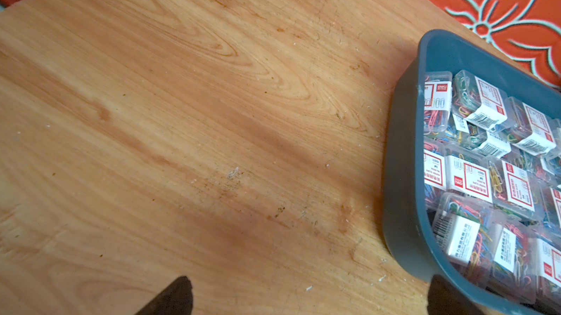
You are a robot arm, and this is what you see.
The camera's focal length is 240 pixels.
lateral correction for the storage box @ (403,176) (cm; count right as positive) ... 7.6
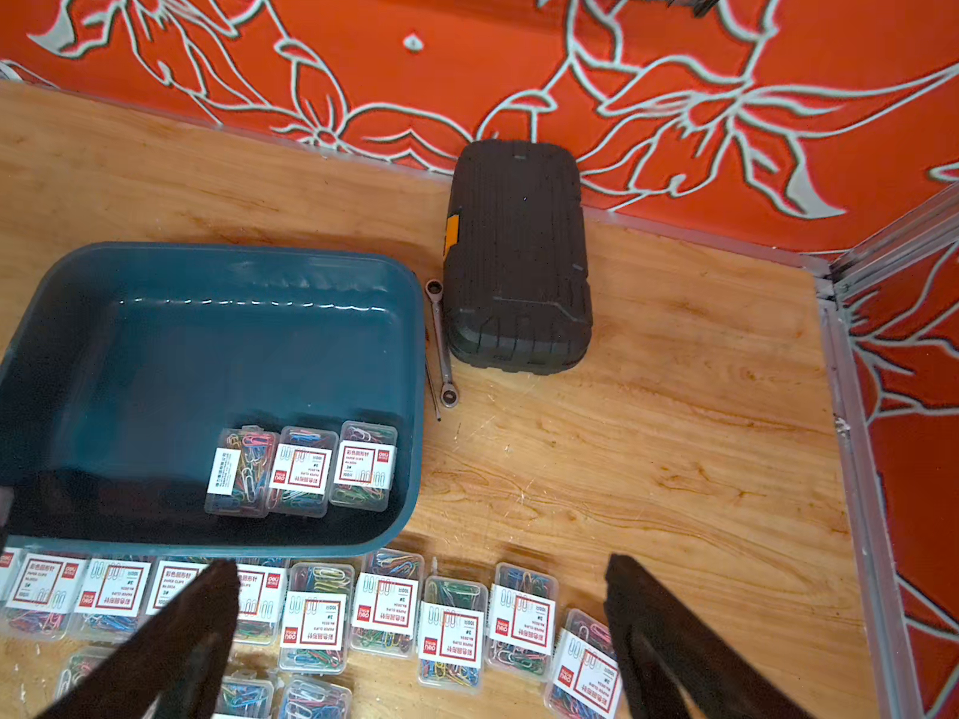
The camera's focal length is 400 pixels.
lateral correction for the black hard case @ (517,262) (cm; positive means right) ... 9.0
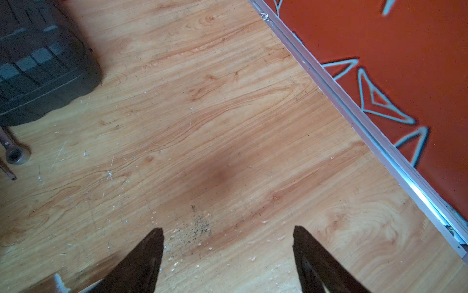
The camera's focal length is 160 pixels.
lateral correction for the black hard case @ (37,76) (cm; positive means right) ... -21.1
